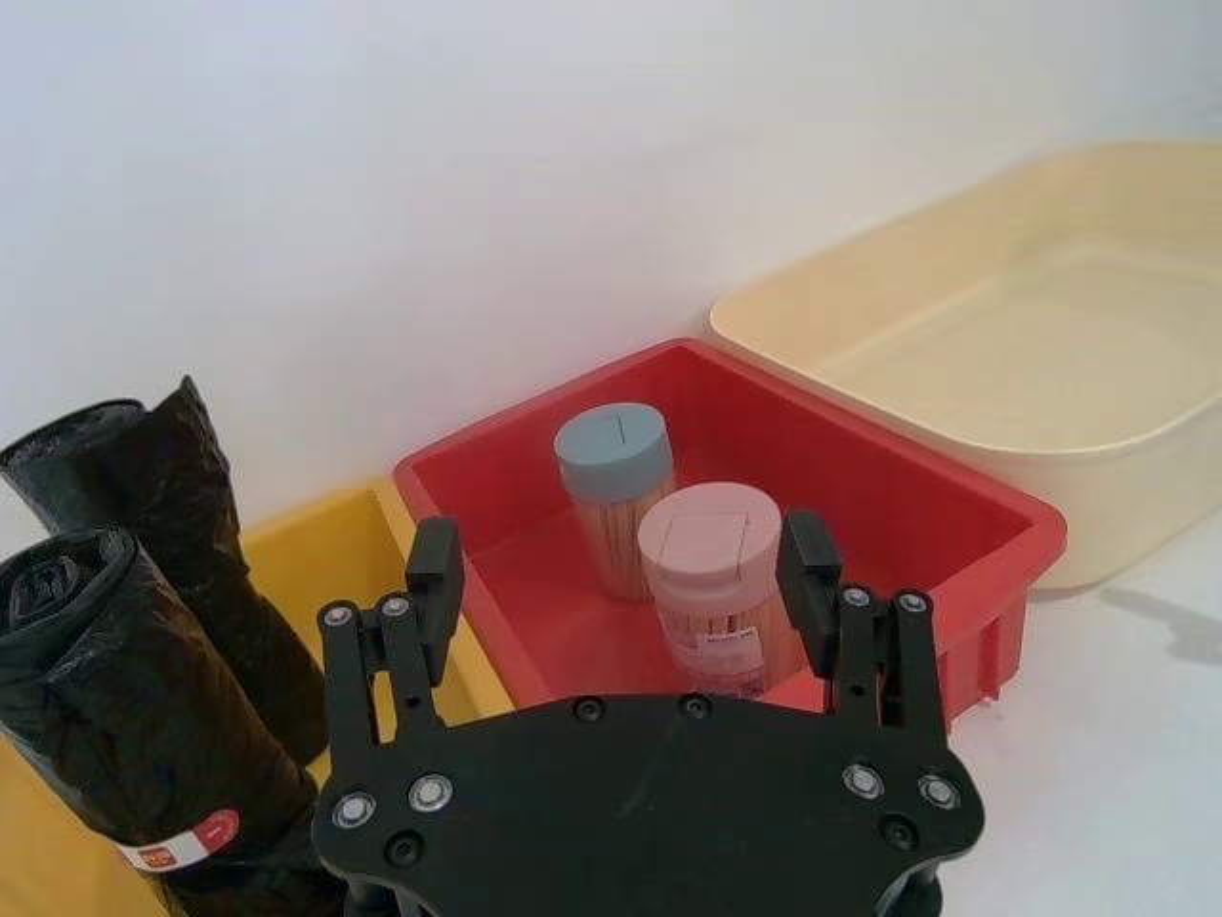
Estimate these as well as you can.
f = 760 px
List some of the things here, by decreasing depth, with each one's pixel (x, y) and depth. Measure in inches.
beige plastic basin: [1053, 327]; 18.9 in
yellow plastic bin: [352, 543]; 14.8 in
blue lid toothpick container: [615, 459]; 12.3 in
red plastic bin: [900, 512]; 11.9 in
pink lid toothpick container: [709, 551]; 9.9 in
black garbage bag roll: [161, 474]; 9.8 in
black garbage bag roll: [111, 688]; 6.6 in

